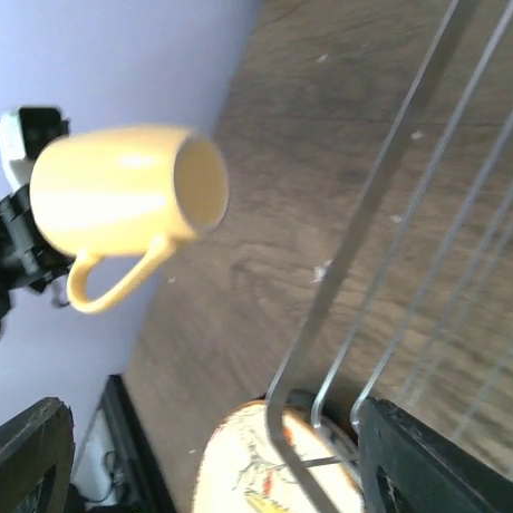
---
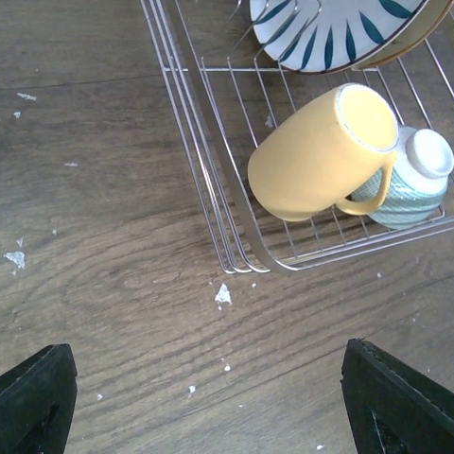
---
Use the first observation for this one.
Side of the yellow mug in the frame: left.
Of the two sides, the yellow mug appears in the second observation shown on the right.
